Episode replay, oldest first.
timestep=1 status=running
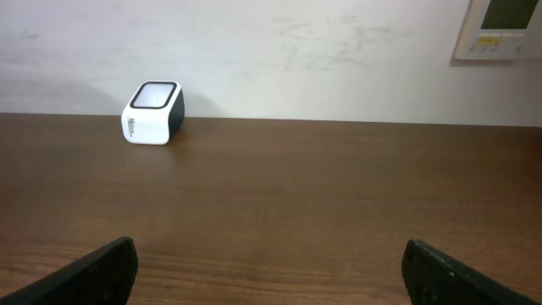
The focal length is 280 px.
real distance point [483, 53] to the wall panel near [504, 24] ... 53 millimeters
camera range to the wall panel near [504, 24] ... 505 millimeters
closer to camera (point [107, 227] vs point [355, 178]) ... point [107, 227]
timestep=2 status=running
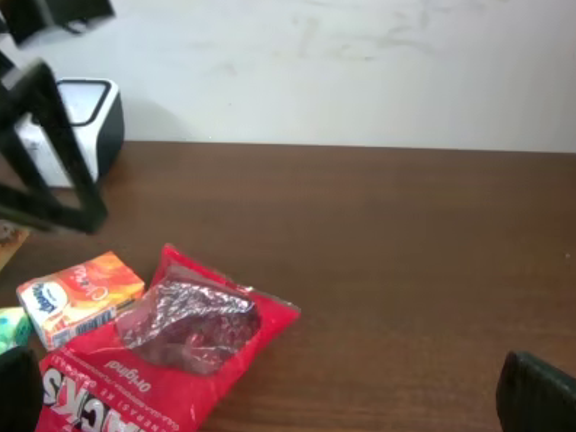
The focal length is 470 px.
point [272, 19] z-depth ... 549 millimeters
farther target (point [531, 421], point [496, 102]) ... point [496, 102]
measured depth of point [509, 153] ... 624 millimeters
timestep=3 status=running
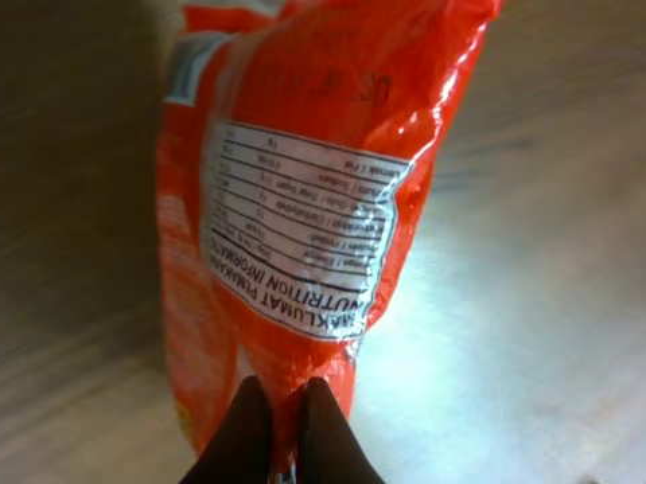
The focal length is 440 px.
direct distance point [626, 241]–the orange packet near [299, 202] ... 303 millimeters
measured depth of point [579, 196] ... 268 millimeters
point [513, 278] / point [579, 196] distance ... 64 millimeters
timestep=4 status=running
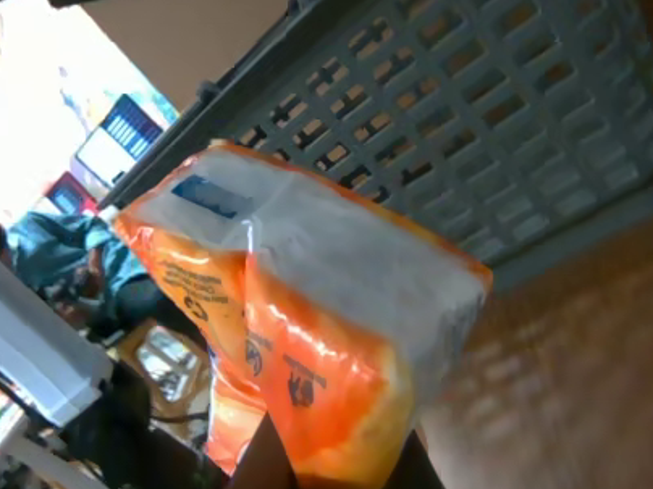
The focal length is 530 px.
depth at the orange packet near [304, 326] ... 69 millimeters
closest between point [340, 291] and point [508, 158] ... point [340, 291]
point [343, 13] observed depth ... 297 millimeters
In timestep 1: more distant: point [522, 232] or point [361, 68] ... point [361, 68]
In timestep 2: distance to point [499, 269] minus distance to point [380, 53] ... -158 millimeters
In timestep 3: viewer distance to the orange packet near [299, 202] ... 77 millimeters
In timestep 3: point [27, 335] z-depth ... 143 millimeters
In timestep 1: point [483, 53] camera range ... 534 millimeters
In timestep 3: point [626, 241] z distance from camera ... 303 millimeters
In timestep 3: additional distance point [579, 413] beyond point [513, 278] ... 73 millimeters
